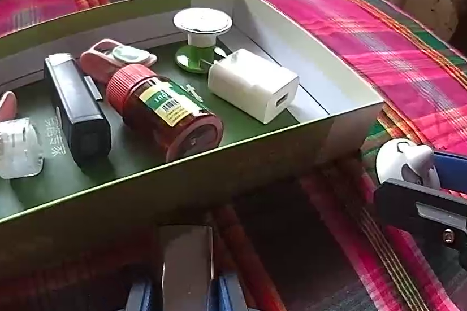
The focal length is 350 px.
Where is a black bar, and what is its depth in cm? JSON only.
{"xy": [77, 109], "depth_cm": 14.8}
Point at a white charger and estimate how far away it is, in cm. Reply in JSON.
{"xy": [253, 85], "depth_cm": 16.9}
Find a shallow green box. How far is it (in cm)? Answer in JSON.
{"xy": [81, 206], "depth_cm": 11.4}
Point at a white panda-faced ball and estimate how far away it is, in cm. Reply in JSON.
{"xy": [400, 161], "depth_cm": 12.7}
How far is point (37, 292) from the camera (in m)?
0.127
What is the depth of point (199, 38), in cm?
19.0
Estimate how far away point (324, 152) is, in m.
0.156
